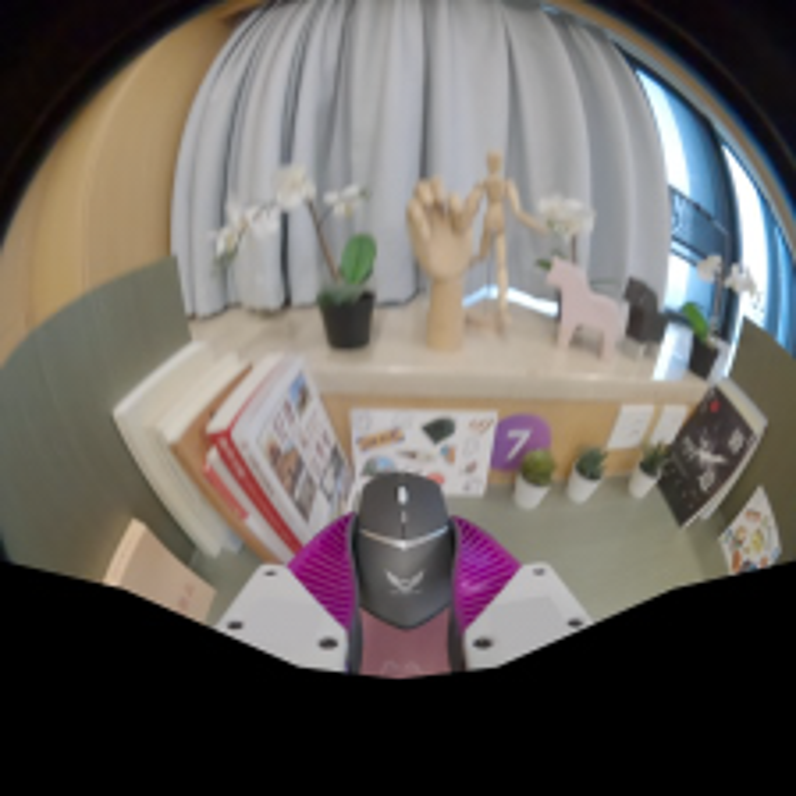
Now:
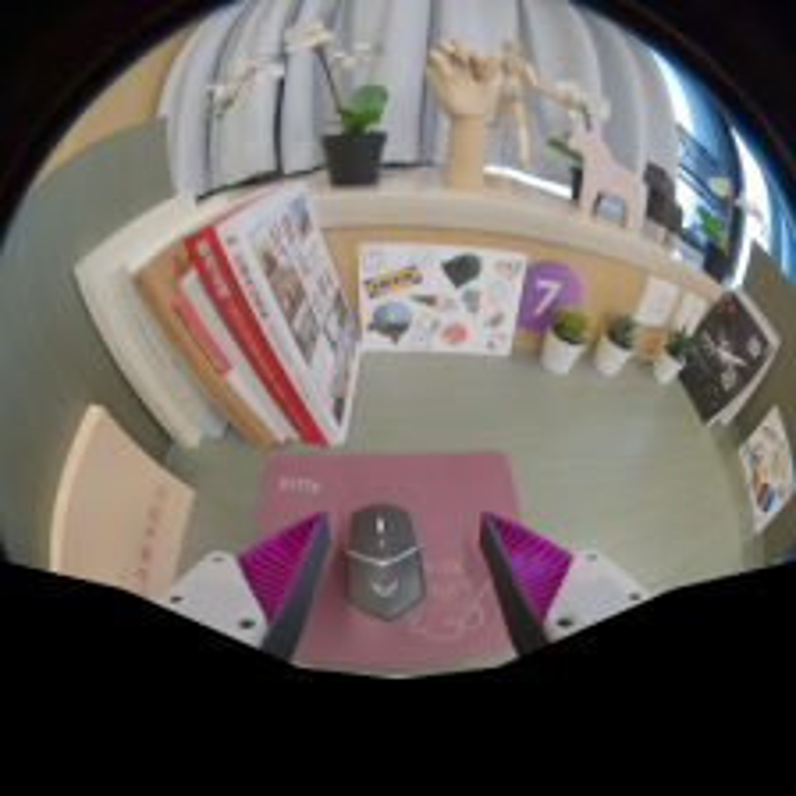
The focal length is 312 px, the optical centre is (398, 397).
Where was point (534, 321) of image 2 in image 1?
[506, 465]
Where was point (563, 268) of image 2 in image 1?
[532, 418]
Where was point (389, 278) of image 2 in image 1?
[376, 437]
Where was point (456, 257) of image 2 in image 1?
[433, 420]
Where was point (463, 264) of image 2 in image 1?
[440, 426]
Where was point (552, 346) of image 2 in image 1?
[522, 488]
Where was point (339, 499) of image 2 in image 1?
hidden
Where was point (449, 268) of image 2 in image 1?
[427, 428]
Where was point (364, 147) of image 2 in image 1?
[355, 314]
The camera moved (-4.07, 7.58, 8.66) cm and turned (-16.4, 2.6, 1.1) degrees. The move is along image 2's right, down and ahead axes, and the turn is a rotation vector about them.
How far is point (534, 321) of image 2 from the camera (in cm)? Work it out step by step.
Same point in image 1: (506, 465)
Lens distortion: too large to triangulate
Depth by eye ~ 41.5 cm
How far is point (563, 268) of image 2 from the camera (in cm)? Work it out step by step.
Same point in image 1: (532, 418)
Lens distortion: too large to triangulate
Depth by eye ~ 34.9 cm
